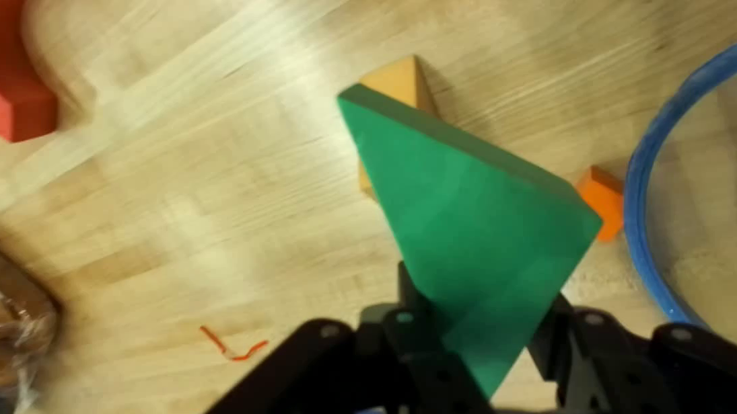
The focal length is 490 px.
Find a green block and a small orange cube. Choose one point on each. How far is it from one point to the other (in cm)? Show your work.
Green block: at (495, 226), depth ≈ 12.7 cm
Small orange cube: at (600, 187), depth ≈ 24.3 cm
Offset across the image ≈ 8.1 cm
Depth offset = 24.3 - 12.7 = 11.6 cm
Distance = √(offset across the image² + depth offset²) = √(8.1² + 11.6²) = 14.1 cm
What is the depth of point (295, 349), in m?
0.111
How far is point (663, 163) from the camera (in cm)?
25.2
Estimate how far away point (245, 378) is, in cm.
10.1
